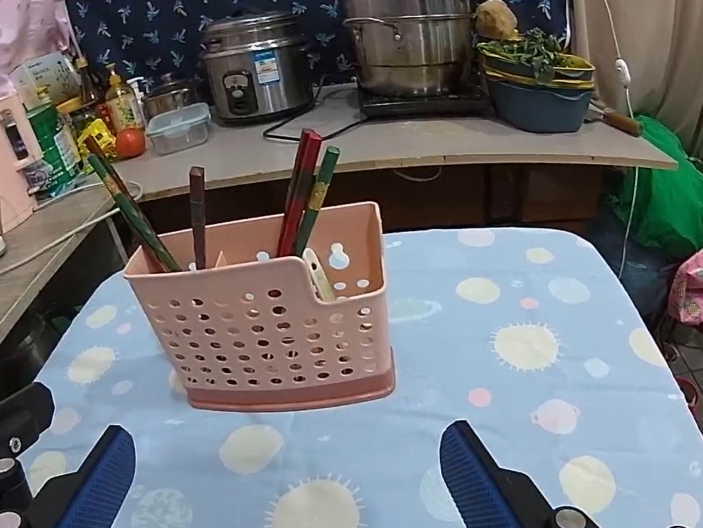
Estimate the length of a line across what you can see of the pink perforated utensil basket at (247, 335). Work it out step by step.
True size ≈ 16.0 cm
Opposite edges: (248, 219), (275, 410)
Size in pixels = √((275 - 248)² + (410 - 219)²) = 193 px
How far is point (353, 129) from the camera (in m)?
0.823
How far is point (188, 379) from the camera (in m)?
0.375
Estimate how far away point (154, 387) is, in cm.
42.4
